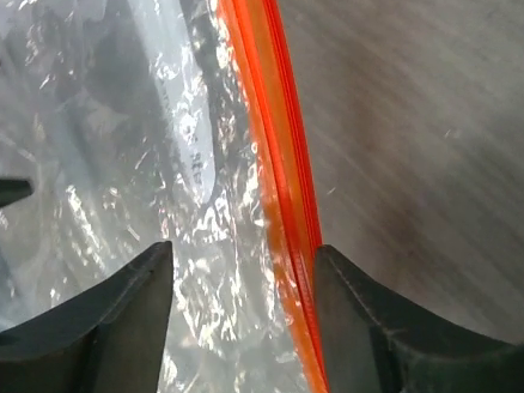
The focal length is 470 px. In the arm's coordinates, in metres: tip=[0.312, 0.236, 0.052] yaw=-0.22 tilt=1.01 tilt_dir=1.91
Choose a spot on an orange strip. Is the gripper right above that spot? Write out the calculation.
Orange strip: pixel (261, 83)
Where the gripper would land: (313, 236)
Gap right in the image ≈ 0.008 m (as if seen from straight overhead; perspective puts the point's pixel left of the landing spot)
Gap up in the image ≈ 0.052 m
Image right, in the arm's axes = (cos(yaw), sin(yaw)) = (cos(-0.22), sin(-0.22)) = (0.976, -0.218)
Image up, in the arm's axes = (-sin(yaw), cos(yaw)) = (0.218, 0.976)
Move = gap right · image right + gap up · image up = 0.008 · (0.976, -0.218) + 0.052 · (0.218, 0.976) = (0.019, 0.049) m
Goal = tip + move = (0.312, 0.236) + (0.019, 0.049) = (0.331, 0.285) m
Distance to move = √(0.019² + 0.049²) = 0.053 m
Lined up (within 0.02 m)? 0.053 ≥ 0.02, so no
